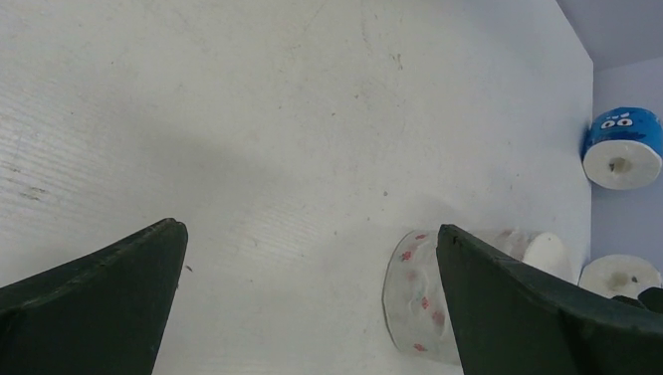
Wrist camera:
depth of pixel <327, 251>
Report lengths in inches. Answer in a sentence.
Pixel <327, 251> has a depth from the camera of 13 in.
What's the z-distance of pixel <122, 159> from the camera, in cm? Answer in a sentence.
The distance from the camera to pixel <122, 159> is 22 cm.
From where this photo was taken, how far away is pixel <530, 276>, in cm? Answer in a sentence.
In this image, the depth of pixel <530, 276> is roughly 10 cm.
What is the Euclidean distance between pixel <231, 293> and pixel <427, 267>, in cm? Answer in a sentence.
The distance from pixel <231, 293> to pixel <427, 267> is 16 cm.
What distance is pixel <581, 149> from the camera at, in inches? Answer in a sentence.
The z-distance from the camera to pixel <581, 149> is 30 in.
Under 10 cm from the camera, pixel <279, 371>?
nope
